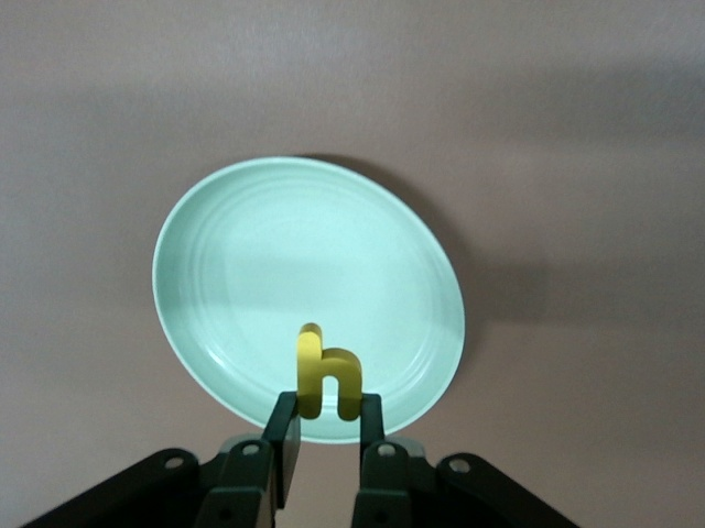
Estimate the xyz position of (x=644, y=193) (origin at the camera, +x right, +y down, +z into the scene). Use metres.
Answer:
(0.150, -0.039, 0.220)

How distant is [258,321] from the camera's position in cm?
30.2

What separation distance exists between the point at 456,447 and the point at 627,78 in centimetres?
25.6

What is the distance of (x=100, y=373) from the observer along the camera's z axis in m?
0.363

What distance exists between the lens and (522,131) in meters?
0.220

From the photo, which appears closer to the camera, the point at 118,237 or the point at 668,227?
the point at 668,227

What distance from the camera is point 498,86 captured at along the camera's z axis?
214mm

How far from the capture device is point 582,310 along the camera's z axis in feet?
0.827

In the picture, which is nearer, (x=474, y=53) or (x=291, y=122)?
(x=474, y=53)

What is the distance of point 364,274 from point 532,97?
134 millimetres

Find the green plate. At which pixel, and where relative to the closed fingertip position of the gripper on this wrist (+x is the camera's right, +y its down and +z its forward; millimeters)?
(243, 264), offset (-64, -65, 121)

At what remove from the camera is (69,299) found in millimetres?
336

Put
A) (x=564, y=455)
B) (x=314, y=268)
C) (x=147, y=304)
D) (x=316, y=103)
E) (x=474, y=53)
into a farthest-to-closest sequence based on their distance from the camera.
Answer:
(x=147, y=304)
(x=564, y=455)
(x=314, y=268)
(x=316, y=103)
(x=474, y=53)

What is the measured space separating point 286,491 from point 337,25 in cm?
21.3

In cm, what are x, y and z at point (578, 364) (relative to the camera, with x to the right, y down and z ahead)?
(14.0, 6.0, 26.7)

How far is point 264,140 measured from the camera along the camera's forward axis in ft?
0.822

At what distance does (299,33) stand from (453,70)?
3.27 inches

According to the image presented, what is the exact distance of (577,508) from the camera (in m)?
0.316
